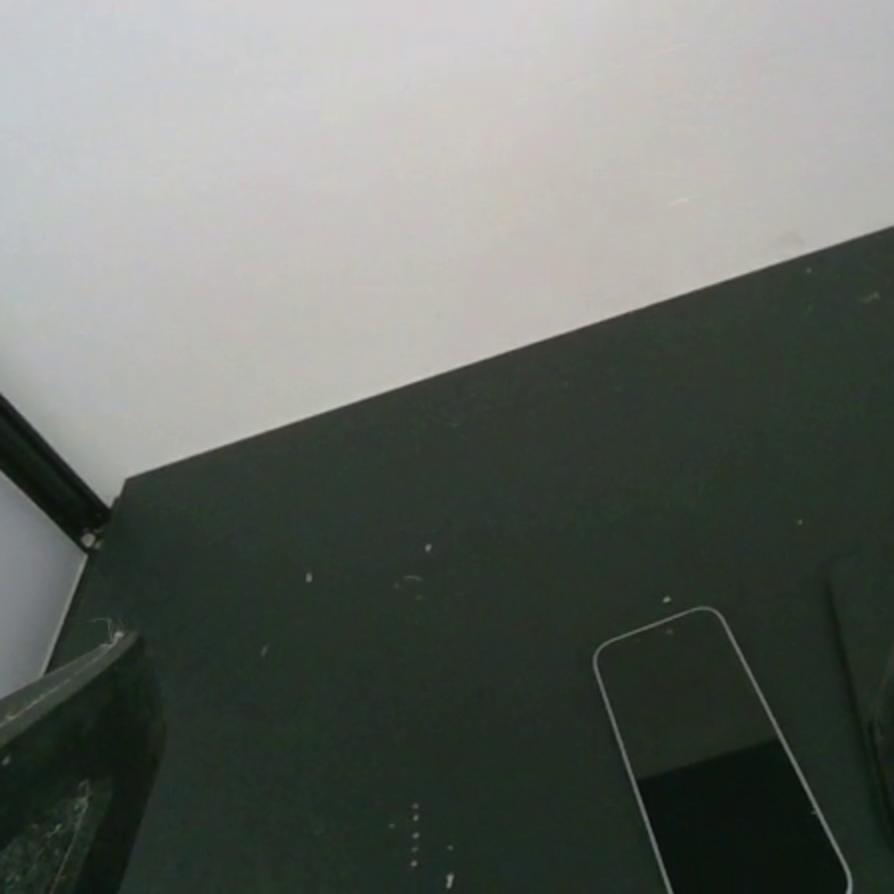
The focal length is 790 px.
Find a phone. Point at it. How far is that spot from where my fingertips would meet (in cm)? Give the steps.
Where the fingertips would meet: pixel (518, 691), depth ≈ 9.6 cm
Phone: pixel (733, 815), depth ≈ 33.7 cm
Forward = object depth - fingertip depth = 33.7 - 9.6 = 24.1 cm
Right of the fingertips ≈ 9.4 cm
Down from the fingertips ≈ 13.8 cm
Straight-line distance = √(forward² + right² + down²) = √(24.1² + 9.4² + 13.8²) = 29.3 cm
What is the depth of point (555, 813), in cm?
36.5
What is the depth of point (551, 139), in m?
0.54
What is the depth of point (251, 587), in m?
0.53
